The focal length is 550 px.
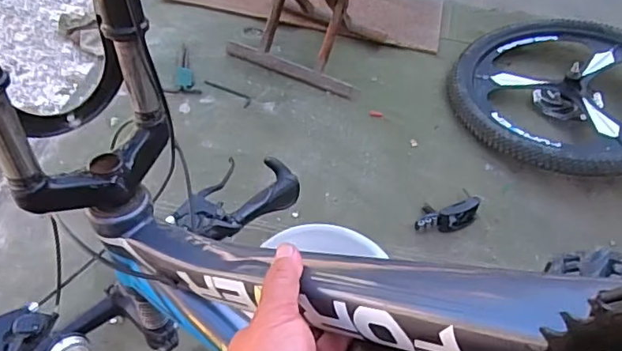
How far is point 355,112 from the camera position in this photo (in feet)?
4.004

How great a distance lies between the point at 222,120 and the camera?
117.4 centimetres

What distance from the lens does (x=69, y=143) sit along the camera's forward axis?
44.61 inches

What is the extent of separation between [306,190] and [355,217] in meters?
0.115

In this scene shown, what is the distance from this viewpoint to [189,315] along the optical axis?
52.2 cm

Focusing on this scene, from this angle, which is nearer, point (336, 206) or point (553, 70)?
point (336, 206)

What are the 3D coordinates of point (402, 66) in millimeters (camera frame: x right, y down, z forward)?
(228, -271, 1348)

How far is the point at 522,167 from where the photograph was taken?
3.773 ft

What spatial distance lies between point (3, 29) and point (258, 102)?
2.098 ft

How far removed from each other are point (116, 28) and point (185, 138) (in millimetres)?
683

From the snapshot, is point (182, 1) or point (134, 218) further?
point (182, 1)

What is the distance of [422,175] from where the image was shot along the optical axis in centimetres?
112.2

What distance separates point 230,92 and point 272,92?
0.304 feet

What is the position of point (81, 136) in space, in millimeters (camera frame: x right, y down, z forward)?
(-467, -80, 1143)

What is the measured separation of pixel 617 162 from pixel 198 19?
1012 mm

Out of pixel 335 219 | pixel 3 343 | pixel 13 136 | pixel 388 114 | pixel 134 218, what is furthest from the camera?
pixel 388 114

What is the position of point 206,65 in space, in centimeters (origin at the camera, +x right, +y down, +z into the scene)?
(-24.0, -25.4, 127.3)

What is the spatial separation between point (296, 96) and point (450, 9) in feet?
1.886

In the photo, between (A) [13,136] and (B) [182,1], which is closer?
(A) [13,136]

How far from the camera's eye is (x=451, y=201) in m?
1.066

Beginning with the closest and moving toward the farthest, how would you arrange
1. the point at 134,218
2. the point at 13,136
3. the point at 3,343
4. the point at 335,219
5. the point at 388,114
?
the point at 13,136, the point at 134,218, the point at 3,343, the point at 335,219, the point at 388,114

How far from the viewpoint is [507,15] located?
150.6 centimetres

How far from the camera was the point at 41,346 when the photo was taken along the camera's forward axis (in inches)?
25.46
